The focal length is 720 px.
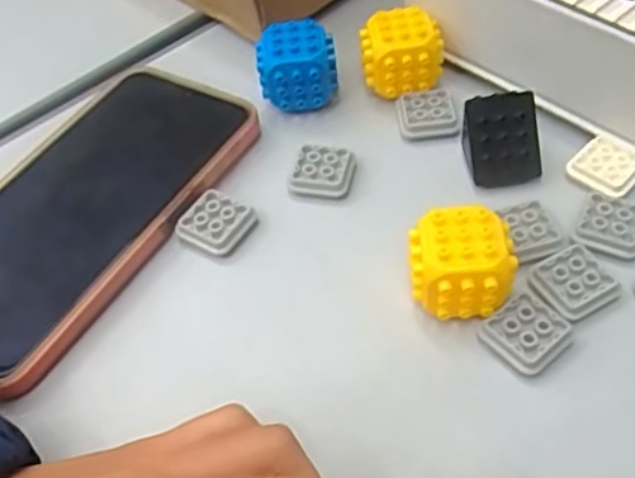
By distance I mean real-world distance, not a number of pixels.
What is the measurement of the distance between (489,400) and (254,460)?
8.9 cm

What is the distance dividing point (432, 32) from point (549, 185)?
0.090 meters

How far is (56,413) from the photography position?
0.883 ft

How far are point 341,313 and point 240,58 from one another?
7.58 inches

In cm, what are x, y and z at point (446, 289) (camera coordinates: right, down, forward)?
(4.6, 1.8, 25.2)

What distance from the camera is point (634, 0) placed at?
11.97 inches

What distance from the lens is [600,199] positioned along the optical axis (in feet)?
0.961

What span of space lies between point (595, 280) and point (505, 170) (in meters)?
0.063

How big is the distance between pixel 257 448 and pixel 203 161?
0.489ft

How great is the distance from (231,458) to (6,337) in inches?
4.65

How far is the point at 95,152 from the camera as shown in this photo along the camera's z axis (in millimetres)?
340

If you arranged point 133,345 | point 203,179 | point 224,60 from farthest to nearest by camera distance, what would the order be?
point 224,60 → point 203,179 → point 133,345

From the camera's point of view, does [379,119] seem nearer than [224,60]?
Yes

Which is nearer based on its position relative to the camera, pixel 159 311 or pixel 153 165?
pixel 159 311

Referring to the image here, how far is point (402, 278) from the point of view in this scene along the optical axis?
0.948 ft

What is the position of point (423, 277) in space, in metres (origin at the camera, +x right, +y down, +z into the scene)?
(0.038, 0.014, 0.255)

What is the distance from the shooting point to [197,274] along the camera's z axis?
30.2 cm

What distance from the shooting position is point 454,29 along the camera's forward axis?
345 mm

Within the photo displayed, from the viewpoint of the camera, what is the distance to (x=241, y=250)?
306 millimetres

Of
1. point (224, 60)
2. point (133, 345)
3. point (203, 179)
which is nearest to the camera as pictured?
point (133, 345)

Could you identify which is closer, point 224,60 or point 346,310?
point 346,310

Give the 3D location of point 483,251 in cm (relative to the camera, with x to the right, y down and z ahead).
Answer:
(5.8, 0.4, 25.0)

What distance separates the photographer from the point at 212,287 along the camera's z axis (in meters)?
0.298
